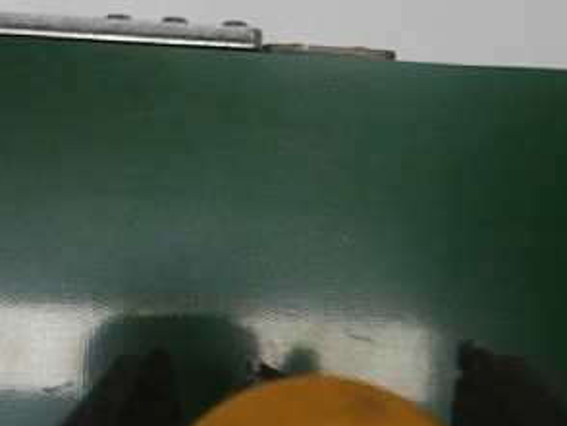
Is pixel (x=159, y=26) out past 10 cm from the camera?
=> yep
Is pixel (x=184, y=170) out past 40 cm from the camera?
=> nope
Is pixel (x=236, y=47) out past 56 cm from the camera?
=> nope
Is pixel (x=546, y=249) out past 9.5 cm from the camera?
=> yep
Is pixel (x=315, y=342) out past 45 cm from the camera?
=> nope
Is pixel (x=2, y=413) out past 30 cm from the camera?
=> nope
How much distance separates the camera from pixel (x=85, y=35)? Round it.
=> 23 cm
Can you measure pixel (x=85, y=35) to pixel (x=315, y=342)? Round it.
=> 9 cm
